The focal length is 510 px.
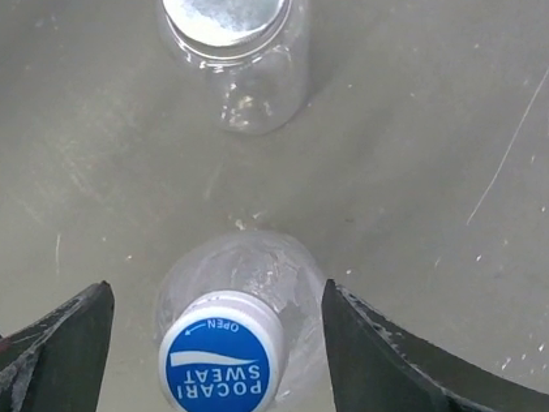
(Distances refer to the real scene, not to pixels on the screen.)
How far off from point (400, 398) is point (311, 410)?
252 mm

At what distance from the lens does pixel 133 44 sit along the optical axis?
0.341m

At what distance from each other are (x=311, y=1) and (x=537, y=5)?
0.139 m

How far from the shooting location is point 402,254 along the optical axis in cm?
32.3

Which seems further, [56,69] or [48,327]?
[56,69]

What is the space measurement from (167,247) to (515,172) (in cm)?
22.2

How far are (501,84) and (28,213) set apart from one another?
0.318 meters

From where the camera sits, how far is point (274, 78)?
0.254 metres

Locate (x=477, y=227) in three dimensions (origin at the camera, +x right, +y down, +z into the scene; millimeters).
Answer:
(124, 14, 323)

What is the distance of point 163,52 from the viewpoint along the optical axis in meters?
0.340

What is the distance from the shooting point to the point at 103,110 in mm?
339

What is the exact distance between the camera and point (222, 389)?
4.49 inches

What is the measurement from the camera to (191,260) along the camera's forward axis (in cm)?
32.9

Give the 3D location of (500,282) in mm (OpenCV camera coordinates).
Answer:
(136, 47, 320)

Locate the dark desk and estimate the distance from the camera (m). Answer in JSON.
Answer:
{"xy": [9, 103], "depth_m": 0.343}

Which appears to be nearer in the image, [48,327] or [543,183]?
[48,327]

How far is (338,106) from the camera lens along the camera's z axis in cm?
33.2

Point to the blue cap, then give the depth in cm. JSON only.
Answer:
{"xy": [221, 373], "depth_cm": 11.4}

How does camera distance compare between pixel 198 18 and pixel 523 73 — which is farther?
pixel 523 73

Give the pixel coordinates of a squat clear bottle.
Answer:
(251, 76)
